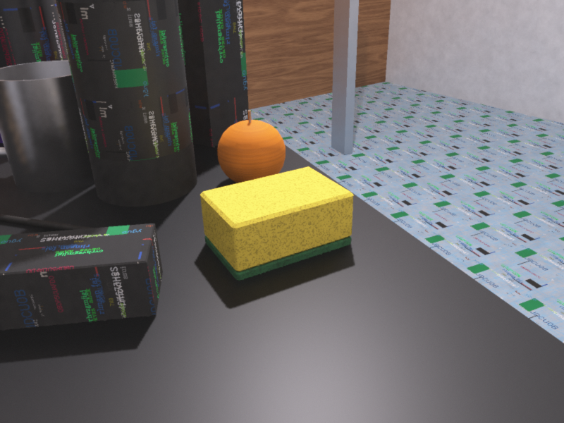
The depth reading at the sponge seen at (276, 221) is 12 inches.
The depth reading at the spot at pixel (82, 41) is 14 inches.
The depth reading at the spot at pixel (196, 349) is 10 inches.
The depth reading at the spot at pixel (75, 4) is 13 inches.
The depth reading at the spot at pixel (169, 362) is 10 inches.
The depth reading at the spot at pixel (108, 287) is 11 inches.
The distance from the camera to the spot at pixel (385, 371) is 9 inches.
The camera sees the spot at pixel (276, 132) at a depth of 17 inches.
